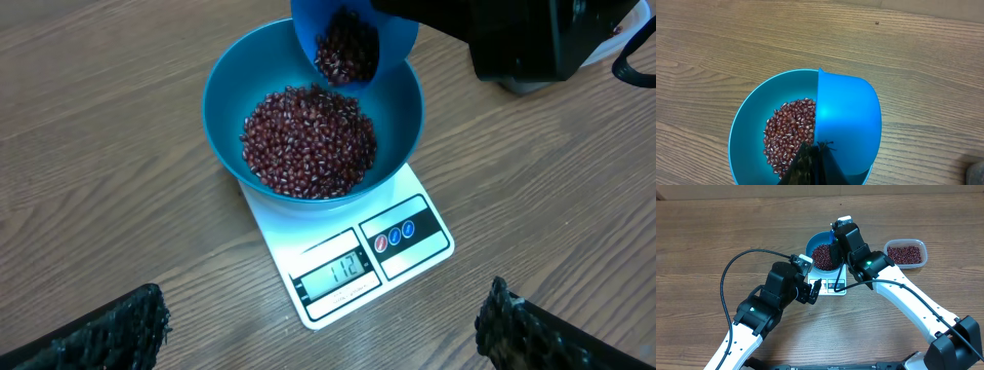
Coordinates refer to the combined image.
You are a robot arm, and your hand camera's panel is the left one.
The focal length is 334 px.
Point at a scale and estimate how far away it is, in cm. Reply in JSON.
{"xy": [404, 201], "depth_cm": 30.7}
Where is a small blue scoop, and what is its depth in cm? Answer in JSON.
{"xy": [352, 41], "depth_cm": 21.7}
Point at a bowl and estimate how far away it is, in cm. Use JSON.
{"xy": [221, 102], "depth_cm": 26.8}
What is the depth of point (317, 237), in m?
0.29
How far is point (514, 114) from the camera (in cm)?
37.5
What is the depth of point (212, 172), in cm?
33.3
